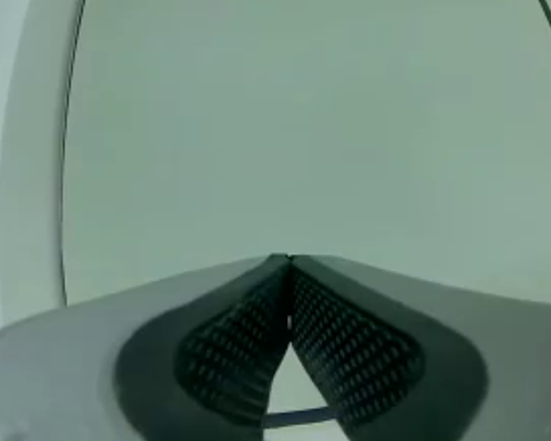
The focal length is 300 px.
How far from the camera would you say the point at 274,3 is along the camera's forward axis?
2.401ft

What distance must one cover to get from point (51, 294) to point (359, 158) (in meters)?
0.894

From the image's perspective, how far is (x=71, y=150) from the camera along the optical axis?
2.515 ft

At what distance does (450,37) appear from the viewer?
73.7 centimetres

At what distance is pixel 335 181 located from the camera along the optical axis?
0.766m

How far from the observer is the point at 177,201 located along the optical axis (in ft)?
2.533

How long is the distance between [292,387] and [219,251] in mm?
393

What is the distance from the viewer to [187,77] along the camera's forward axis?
2.460 ft

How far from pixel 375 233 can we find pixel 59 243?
33.33 inches

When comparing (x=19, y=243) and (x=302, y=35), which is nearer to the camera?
(x=19, y=243)

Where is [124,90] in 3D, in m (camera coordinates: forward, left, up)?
(0.754, 0.436, 0.344)

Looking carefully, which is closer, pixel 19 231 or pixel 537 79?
pixel 19 231

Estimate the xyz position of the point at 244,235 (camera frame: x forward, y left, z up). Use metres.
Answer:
(0.775, 0.077, -0.039)

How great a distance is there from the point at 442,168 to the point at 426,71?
28.6 centimetres

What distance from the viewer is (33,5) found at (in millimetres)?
555

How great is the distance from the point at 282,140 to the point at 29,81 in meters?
0.697

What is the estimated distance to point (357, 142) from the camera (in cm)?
75.9

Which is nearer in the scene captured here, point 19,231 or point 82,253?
point 19,231

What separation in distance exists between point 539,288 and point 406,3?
97.9 cm

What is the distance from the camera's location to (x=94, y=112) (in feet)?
2.489

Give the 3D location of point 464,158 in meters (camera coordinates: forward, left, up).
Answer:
(0.762, -0.527, 0.141)
